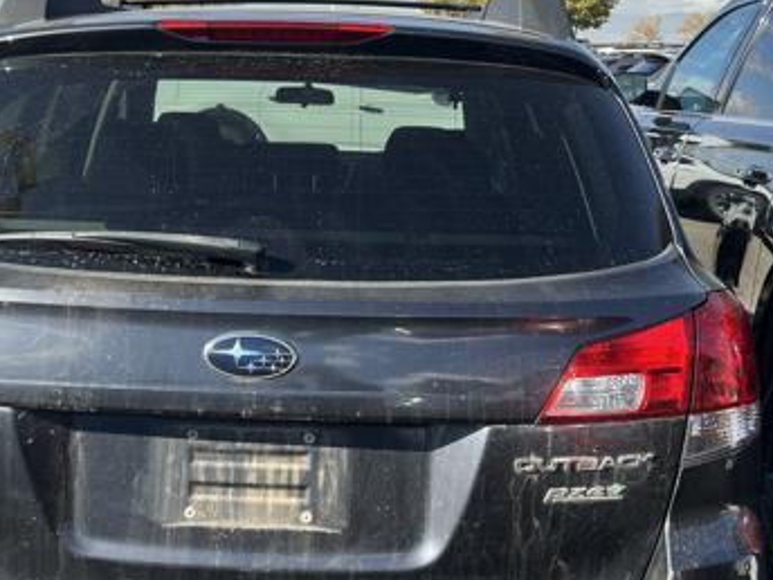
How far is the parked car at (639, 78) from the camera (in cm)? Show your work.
Endpoints: (652, 52), (631, 102)
Actual size ≈ 29.8 cm
Size in the image = √((652 − 631)² + (102 − 52)²) = 54 px
Focal length ≈ 1120 px
Depth = focal length × actual size / size in the image = 1120 × 29.8 / 54 = 618.1 cm
